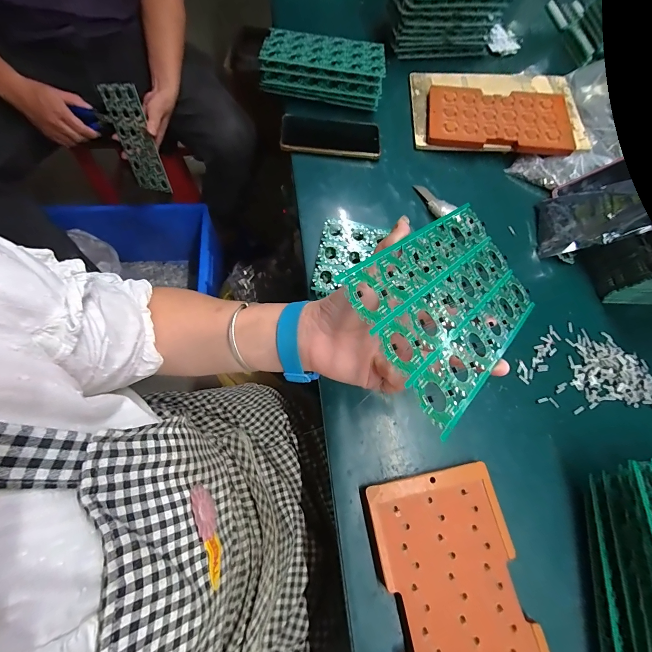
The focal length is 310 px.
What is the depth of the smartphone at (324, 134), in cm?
53.4
